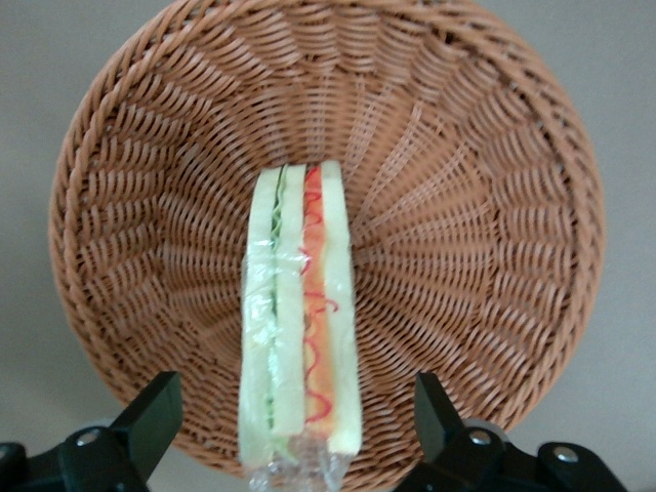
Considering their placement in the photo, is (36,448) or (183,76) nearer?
(183,76)

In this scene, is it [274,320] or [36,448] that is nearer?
[274,320]

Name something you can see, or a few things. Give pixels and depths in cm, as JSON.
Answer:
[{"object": "basket", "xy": [482, 205], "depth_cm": 24.1}, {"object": "sandwich", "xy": [302, 318], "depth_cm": 17.5}]

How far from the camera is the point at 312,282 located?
18.4 cm

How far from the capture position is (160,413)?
0.428 ft

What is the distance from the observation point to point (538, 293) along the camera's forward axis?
229 millimetres

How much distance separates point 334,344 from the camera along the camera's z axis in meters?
0.172

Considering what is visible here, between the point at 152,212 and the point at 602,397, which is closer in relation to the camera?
the point at 152,212

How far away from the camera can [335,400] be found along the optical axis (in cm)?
16.0

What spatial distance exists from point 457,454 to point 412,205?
16.6cm

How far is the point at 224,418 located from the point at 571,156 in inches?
10.04

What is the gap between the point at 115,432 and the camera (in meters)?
0.112

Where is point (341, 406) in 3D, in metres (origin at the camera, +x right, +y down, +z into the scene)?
(0.004, 0.062, 0.160)

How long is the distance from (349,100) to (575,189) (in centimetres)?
12.9

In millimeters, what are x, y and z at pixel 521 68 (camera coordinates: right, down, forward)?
(88, -85, 183)

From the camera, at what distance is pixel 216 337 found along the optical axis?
0.888ft

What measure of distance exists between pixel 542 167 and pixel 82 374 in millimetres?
340

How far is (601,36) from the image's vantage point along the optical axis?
0.726 feet
